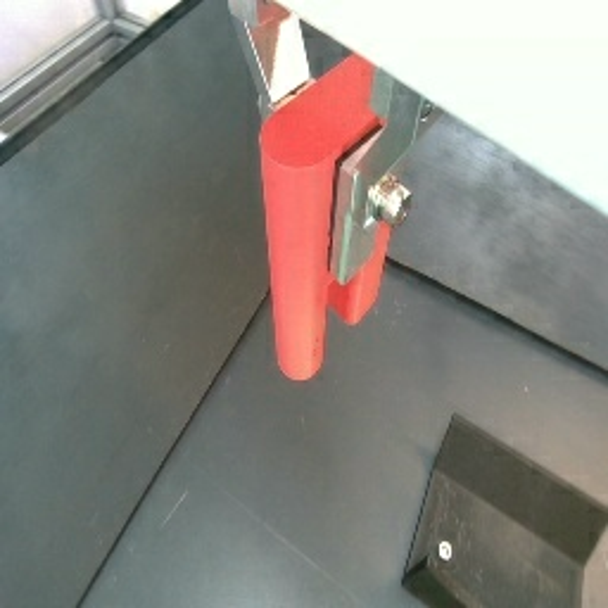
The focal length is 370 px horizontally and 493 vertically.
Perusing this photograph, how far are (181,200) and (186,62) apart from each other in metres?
0.104

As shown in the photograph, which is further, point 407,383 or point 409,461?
point 407,383

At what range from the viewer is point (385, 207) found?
0.394 ft

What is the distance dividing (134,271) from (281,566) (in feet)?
0.725

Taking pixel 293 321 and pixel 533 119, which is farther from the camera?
pixel 293 321

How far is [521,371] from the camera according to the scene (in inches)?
14.43

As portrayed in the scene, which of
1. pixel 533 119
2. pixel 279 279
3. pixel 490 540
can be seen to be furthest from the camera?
pixel 490 540

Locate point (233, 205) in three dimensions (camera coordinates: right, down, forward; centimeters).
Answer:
(-6.5, -7.9, 38.6)

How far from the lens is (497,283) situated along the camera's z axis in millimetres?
383

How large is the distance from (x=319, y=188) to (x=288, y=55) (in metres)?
0.043

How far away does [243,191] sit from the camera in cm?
39.4

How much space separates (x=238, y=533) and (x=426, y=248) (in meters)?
0.287

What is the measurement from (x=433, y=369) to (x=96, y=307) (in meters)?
0.310

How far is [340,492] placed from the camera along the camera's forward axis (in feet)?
1.051

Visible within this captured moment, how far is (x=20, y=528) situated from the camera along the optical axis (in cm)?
26.1

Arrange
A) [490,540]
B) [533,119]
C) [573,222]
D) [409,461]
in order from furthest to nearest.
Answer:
[573,222] > [409,461] > [490,540] > [533,119]

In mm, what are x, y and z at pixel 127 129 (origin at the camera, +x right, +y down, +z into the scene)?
(-148, -116, 321)

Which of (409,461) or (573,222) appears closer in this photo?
(409,461)

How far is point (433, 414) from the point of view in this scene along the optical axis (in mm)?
350

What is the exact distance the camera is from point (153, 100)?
1.106ft

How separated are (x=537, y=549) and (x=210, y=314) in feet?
1.036

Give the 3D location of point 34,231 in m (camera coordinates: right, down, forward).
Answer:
(-0.196, -0.042, 0.275)

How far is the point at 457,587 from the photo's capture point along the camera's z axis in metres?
0.232
